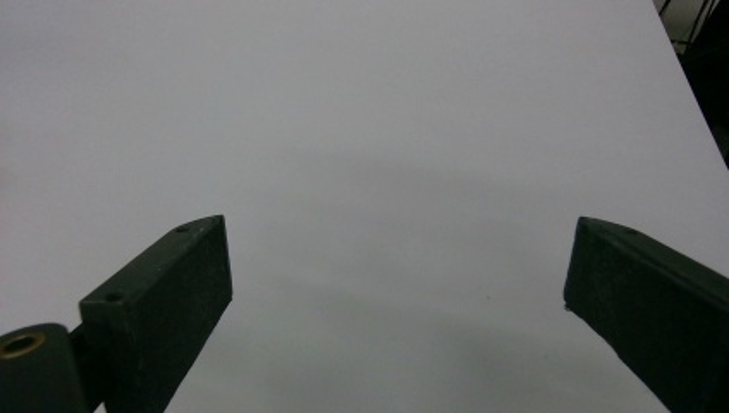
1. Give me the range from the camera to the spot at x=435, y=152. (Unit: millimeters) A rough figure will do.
173 millimetres
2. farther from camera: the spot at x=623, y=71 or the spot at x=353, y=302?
The spot at x=623, y=71
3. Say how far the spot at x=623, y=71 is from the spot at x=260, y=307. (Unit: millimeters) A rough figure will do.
235 millimetres
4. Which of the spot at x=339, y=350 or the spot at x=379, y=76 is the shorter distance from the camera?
The spot at x=339, y=350
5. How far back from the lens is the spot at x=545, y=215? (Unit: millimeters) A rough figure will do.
152 millimetres
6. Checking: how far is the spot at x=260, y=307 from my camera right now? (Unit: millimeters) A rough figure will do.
126 millimetres
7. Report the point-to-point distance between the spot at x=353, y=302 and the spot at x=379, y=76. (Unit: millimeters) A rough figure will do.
133 millimetres
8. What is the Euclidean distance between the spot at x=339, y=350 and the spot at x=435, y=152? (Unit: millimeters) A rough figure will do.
98 millimetres
